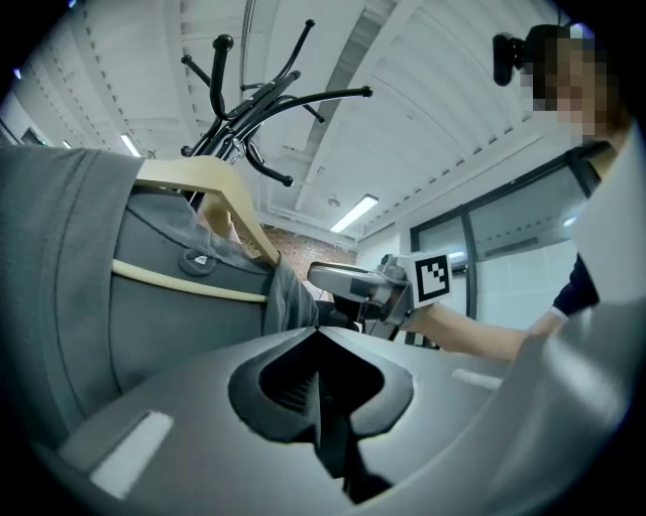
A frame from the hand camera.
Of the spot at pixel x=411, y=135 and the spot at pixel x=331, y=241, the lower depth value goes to the spot at pixel x=411, y=135.
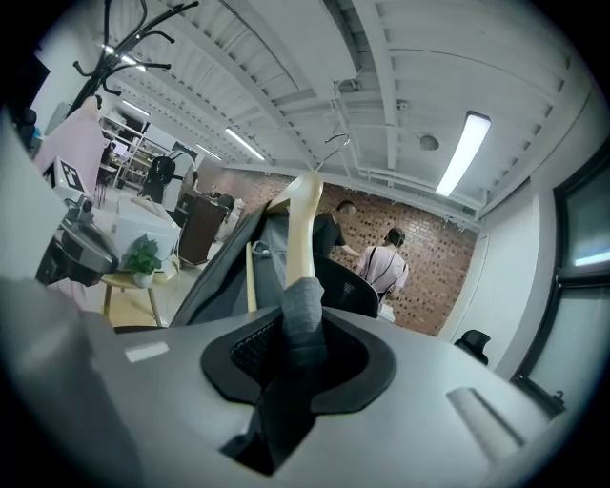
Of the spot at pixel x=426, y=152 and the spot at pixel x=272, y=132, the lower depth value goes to the spot at pixel x=426, y=152.
